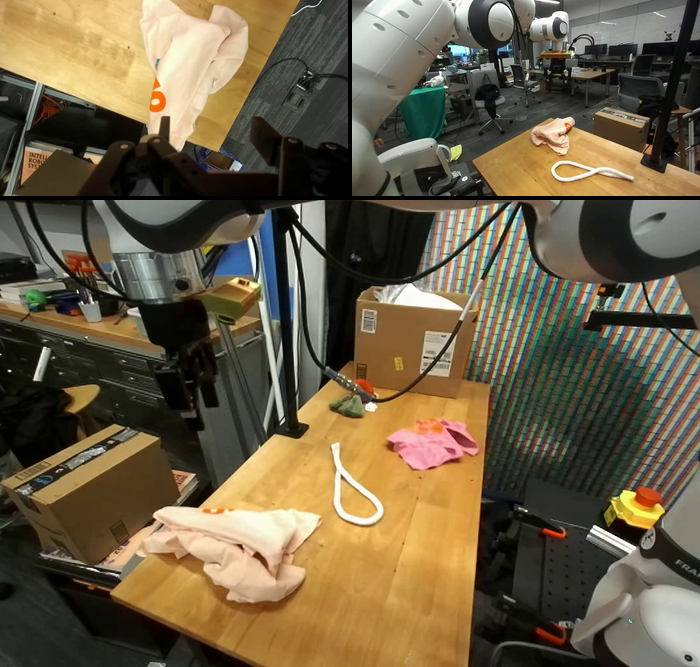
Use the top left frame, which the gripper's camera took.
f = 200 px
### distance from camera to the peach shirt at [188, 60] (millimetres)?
about 386 mm

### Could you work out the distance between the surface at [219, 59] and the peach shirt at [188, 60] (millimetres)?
about 65 mm

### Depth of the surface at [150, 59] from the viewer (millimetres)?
about 420 mm

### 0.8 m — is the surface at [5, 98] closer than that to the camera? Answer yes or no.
no

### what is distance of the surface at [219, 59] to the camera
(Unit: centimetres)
about 39.5 cm

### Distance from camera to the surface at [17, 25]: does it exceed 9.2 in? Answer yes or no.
yes

